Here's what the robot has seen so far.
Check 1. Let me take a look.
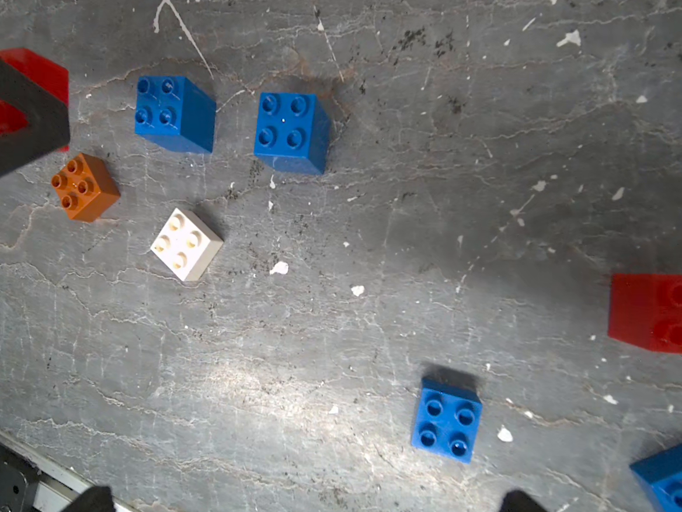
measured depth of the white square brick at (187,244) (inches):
9.4
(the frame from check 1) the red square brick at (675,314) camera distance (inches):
7.0
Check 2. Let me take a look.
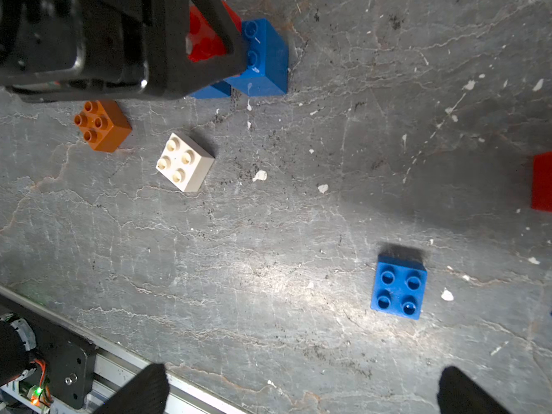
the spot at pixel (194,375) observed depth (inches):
10.3
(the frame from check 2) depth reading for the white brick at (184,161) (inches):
8.9
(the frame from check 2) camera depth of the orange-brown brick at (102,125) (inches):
9.9
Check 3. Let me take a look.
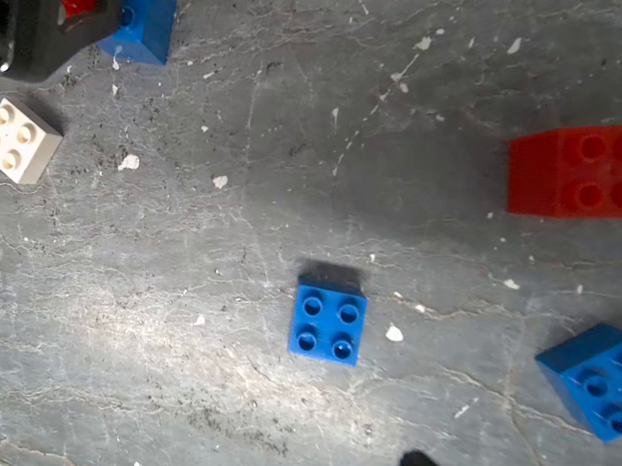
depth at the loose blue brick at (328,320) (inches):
8.3
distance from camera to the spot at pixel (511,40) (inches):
8.9
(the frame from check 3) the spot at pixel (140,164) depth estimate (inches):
8.6
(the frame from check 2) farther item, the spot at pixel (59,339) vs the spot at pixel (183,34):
spot at pixel (59,339)
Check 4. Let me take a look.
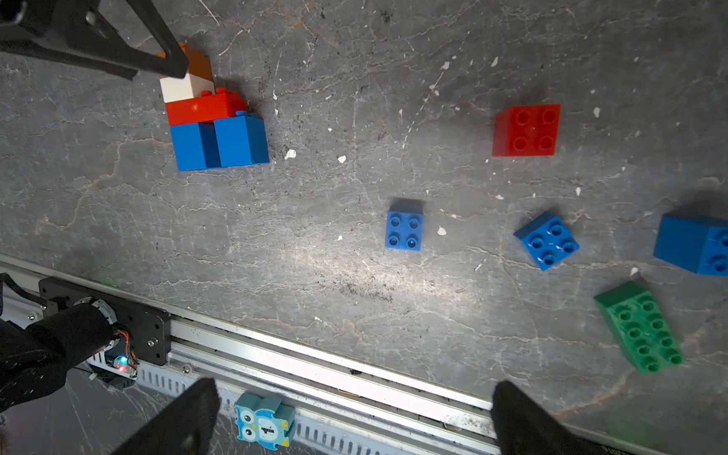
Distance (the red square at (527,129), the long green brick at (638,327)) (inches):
6.9
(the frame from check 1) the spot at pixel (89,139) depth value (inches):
10.9
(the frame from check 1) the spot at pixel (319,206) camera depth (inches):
9.7
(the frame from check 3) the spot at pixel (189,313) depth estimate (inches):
8.9
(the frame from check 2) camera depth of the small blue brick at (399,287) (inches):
6.8
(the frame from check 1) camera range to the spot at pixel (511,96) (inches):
9.1
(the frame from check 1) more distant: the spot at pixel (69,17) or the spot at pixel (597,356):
spot at pixel (69,17)
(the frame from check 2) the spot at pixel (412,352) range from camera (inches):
7.4
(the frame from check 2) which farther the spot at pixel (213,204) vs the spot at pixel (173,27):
spot at pixel (213,204)
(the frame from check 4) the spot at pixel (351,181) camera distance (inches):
10.6
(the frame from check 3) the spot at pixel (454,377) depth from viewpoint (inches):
9.3
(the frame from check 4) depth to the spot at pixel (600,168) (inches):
9.1
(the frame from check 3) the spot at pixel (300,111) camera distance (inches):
8.7
